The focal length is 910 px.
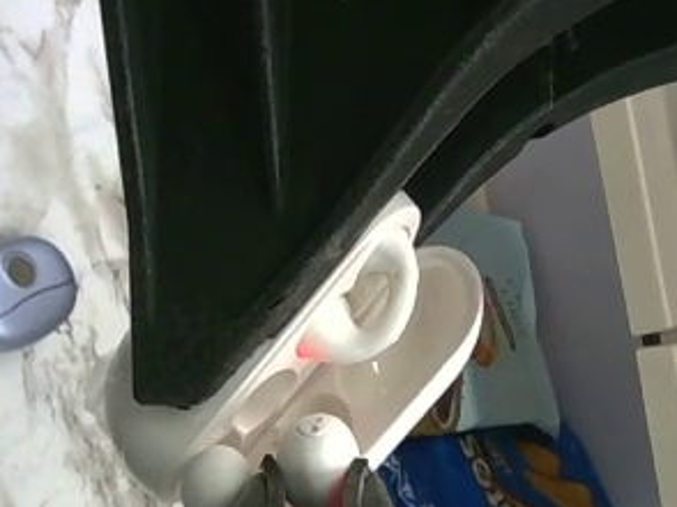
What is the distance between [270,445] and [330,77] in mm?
61

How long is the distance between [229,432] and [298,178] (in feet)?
0.145

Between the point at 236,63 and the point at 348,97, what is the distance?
0.019m

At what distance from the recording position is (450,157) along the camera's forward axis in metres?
0.170

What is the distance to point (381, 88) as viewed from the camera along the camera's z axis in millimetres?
140

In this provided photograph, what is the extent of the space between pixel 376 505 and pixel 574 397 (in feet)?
2.328

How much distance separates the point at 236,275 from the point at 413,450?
0.478m

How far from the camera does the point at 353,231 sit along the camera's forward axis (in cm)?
14.1

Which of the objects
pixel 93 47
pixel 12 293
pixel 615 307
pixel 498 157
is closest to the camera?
pixel 498 157

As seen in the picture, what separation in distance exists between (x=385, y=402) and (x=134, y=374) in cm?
4.3

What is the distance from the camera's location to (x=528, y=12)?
0.422 ft

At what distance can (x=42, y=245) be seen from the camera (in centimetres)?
42.2

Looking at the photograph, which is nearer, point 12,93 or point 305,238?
point 305,238

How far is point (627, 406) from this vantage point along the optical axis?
2.514ft

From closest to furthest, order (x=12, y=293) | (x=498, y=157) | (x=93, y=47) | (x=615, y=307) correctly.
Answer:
1. (x=498, y=157)
2. (x=12, y=293)
3. (x=93, y=47)
4. (x=615, y=307)

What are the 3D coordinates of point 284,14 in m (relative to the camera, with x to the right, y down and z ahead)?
(-0.008, -0.036, 0.142)

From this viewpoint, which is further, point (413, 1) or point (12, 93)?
point (12, 93)

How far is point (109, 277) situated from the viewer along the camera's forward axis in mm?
484

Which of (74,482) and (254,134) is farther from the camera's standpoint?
(74,482)

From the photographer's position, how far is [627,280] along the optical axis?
49.3 cm

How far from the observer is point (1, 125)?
17.77 inches

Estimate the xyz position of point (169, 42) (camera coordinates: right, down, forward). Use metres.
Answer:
(-0.026, -0.033, 0.147)

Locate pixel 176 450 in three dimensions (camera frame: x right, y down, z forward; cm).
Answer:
(-2.7, 3.2, 14.6)
